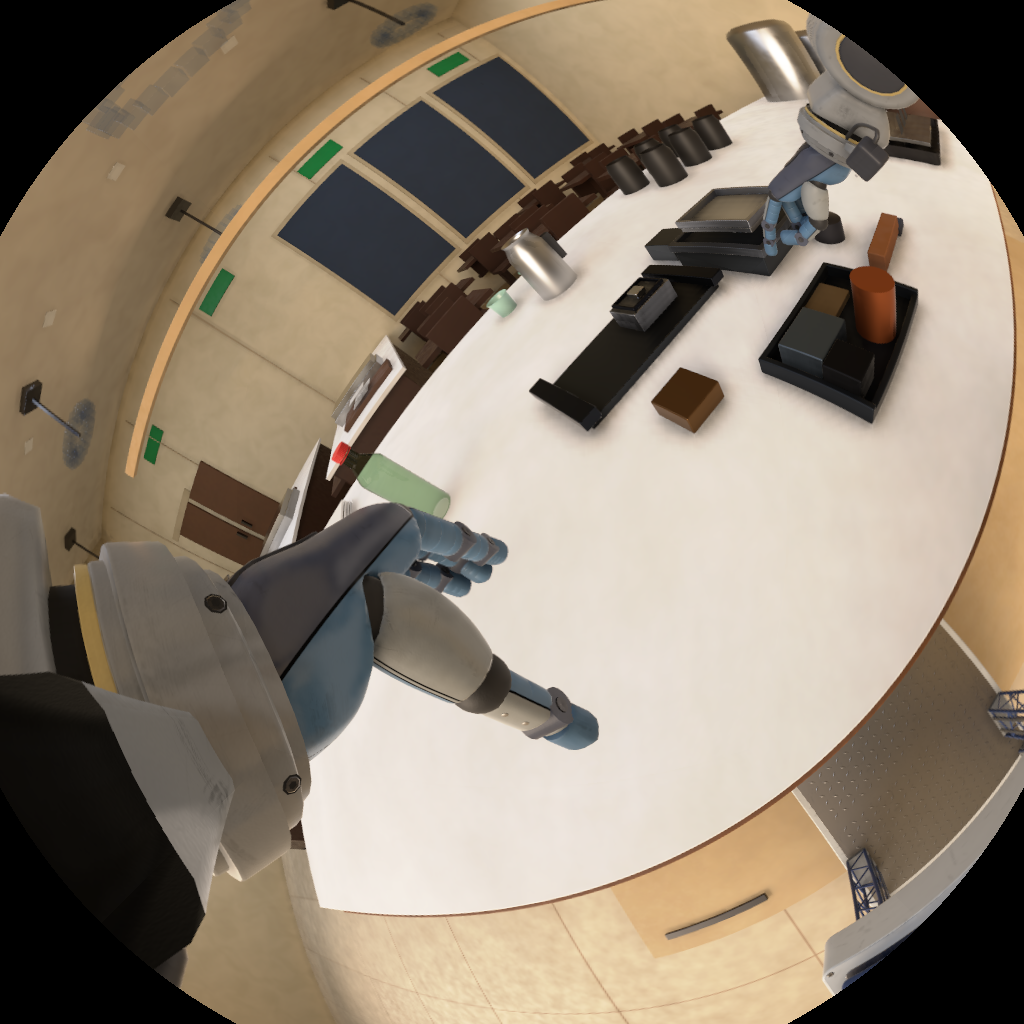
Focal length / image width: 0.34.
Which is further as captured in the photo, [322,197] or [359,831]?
[322,197]

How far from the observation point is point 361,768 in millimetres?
470

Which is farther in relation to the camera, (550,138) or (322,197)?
(550,138)

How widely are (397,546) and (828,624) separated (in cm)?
28.9

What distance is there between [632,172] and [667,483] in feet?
3.813

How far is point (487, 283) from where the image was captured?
13.187 ft

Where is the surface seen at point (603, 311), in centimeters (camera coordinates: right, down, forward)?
(16.9, -37.0, 55.9)

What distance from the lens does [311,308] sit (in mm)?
3357

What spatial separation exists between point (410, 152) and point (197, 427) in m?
4.615

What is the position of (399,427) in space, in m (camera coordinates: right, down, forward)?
(-0.366, -0.275, 1.079)

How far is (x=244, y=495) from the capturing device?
13.729 feet

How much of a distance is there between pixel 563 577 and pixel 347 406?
267.6cm

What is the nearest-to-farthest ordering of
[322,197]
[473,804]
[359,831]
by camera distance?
[473,804] < [359,831] < [322,197]

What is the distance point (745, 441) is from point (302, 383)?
4885 millimetres

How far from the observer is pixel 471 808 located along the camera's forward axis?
0.305 meters

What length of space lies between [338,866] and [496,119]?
633.1 centimetres

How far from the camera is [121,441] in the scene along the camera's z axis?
2.791m

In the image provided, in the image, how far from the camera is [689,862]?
0.614 meters

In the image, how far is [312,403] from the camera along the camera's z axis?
402.7 cm

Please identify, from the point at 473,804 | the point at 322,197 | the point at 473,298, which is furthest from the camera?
the point at 322,197

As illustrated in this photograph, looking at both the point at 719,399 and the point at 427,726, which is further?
the point at 427,726

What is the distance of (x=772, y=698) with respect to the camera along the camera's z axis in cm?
18.4

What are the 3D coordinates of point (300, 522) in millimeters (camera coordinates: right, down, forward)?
(-1696, 84, 2460)
